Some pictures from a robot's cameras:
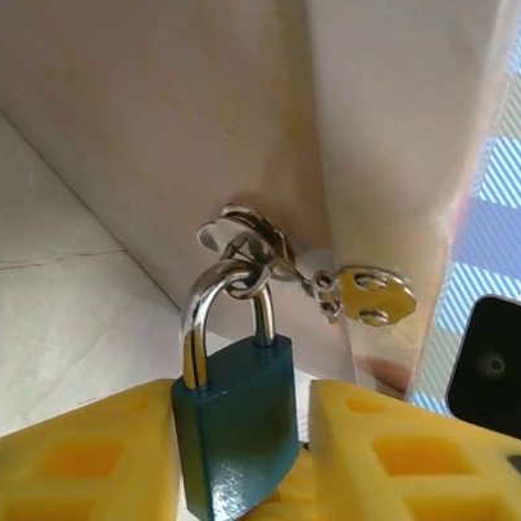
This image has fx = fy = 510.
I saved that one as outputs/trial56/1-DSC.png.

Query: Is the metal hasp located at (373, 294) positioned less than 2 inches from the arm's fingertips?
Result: Yes.
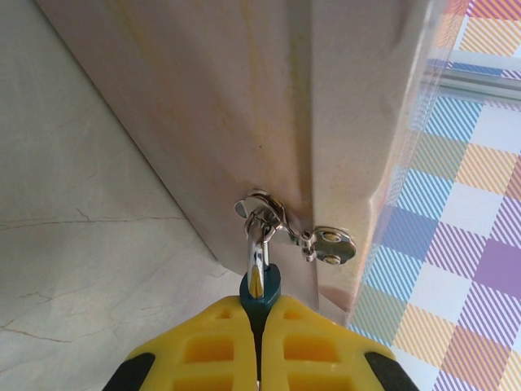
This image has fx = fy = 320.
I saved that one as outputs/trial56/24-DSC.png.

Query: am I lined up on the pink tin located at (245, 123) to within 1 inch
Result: No.
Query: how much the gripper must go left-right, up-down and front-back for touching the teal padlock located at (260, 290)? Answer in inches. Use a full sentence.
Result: The teal padlock located at (260, 290) is 0.0 inches to the right, 0.5 inches up and 0.1 inches back.
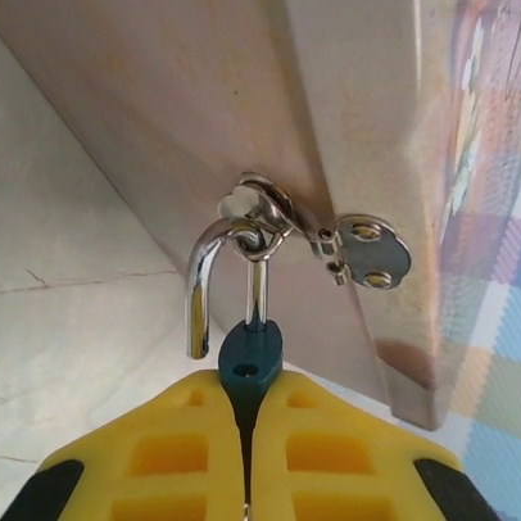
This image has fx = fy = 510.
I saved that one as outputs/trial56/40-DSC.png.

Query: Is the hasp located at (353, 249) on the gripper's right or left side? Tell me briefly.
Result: Pretty sure it's right.
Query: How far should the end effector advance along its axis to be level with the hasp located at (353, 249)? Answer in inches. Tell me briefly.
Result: About 0.2 inches along the axis.
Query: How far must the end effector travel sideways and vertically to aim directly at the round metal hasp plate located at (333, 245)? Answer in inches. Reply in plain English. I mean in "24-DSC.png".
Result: 0.8 inches to the right and 0.8 inches up in the tool frame.
